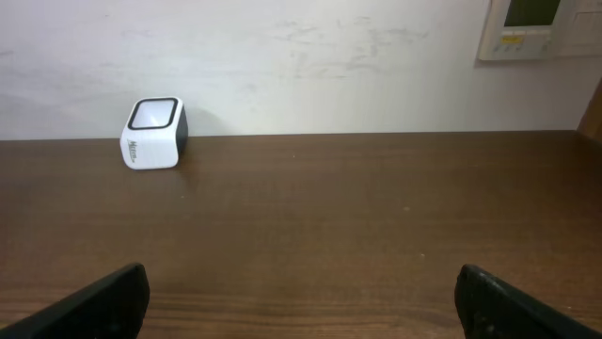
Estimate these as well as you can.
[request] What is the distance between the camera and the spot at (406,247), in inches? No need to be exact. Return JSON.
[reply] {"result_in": 13}
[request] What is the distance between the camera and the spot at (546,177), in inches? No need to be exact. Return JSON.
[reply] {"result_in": 18}
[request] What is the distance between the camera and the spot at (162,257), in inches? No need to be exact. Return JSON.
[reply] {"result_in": 13}
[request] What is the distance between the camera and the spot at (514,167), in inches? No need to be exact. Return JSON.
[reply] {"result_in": 19}
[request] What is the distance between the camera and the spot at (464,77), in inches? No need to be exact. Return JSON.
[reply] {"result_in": 22}
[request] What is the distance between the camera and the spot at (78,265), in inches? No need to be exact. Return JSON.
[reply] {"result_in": 13}
